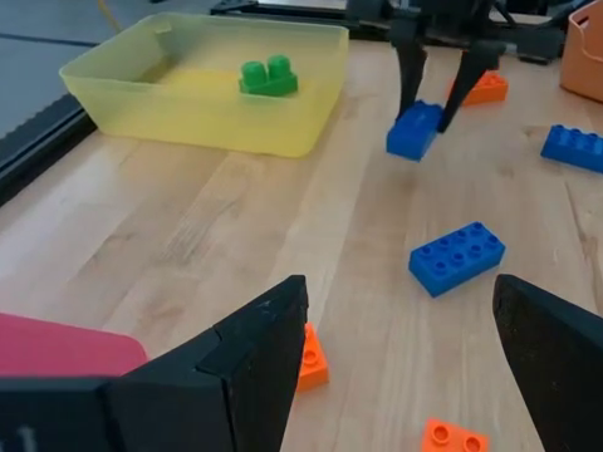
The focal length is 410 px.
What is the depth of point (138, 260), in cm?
30.8
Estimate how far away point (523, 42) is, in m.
0.313
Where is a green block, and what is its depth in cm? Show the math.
Position in the image: (274, 80)
Edge pixels: (243, 75), (295, 75)
Size in the image = 295 - 243 = 52 px
Physical size: about 6.1 cm
Distance from the camera = focal length * physical size / size in the image = 410 * 6.1 / 52 = 48.1 cm
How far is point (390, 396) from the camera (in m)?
0.238
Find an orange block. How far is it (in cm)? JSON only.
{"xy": [313, 376], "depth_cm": 23.2}
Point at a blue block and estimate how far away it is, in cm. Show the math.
Position in the image: (466, 251)
Edge pixels: (416, 277), (497, 237)
Size in the image = sqrt((497 - 416)^2 + (277 - 237)^2) = 90 px
Physical size: about 6.8 cm
Distance from the camera = focal length * physical size / size in the image = 410 * 6.8 / 90 = 31.0 cm
